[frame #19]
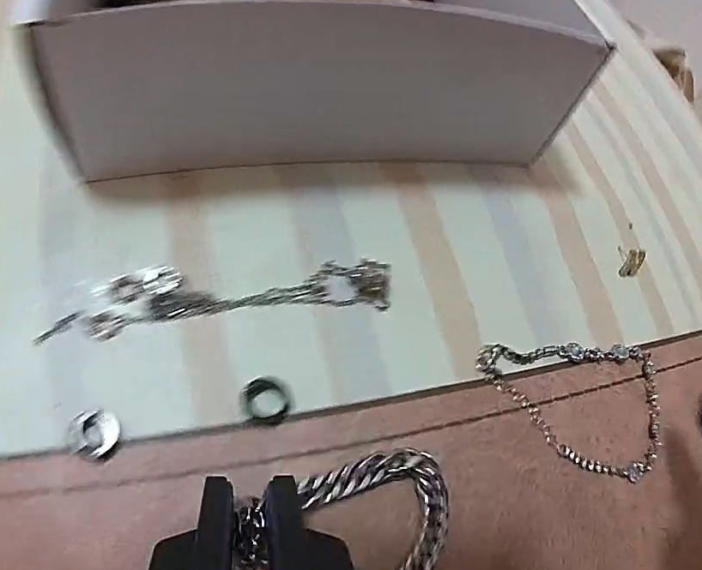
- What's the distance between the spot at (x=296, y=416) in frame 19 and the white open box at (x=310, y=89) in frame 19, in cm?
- I get 9.7 centimetres.
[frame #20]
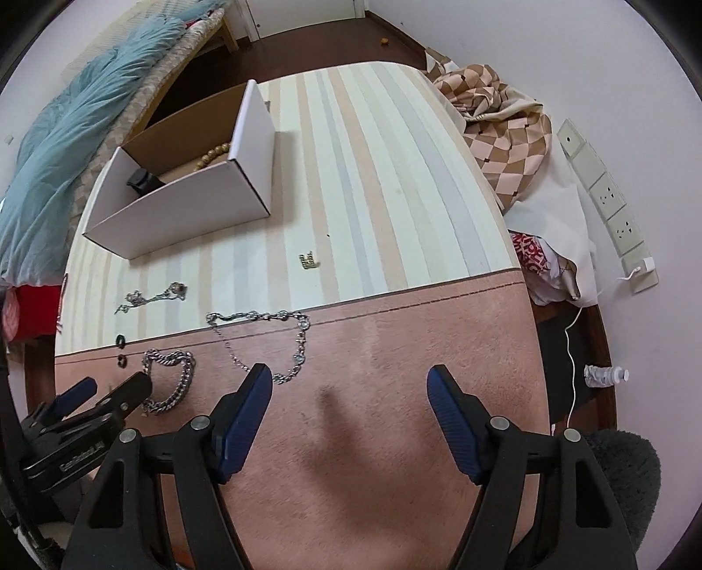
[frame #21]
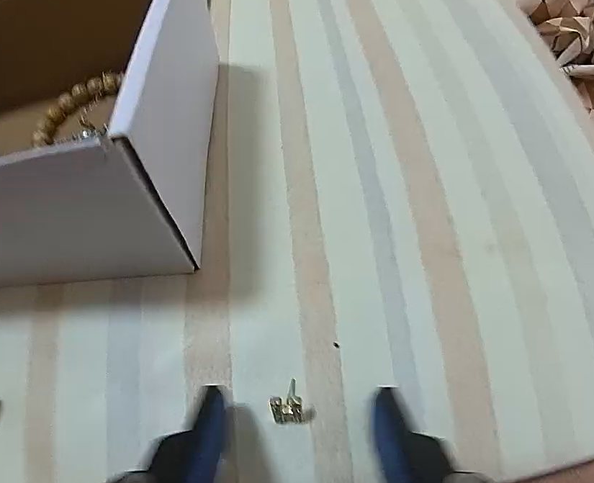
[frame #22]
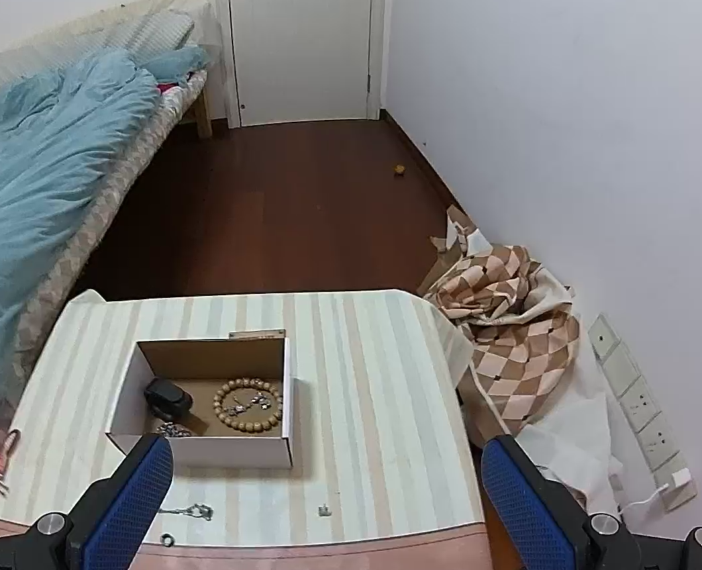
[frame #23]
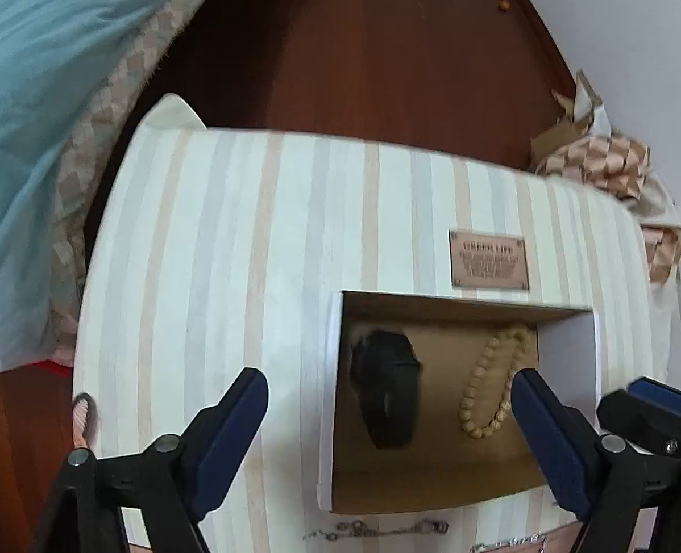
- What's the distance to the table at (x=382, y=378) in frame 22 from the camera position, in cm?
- 47.4 centimetres from the camera.
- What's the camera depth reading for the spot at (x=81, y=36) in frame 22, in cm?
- I'd say 159.3 centimetres.
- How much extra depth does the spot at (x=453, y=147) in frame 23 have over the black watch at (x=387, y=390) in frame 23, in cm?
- Roughly 64.9 centimetres.
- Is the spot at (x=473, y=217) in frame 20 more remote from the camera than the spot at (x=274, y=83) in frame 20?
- no
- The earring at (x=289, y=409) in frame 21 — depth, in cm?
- Depth: 12.8 centimetres.
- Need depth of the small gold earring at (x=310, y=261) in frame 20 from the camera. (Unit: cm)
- Looks like 19.3 centimetres.
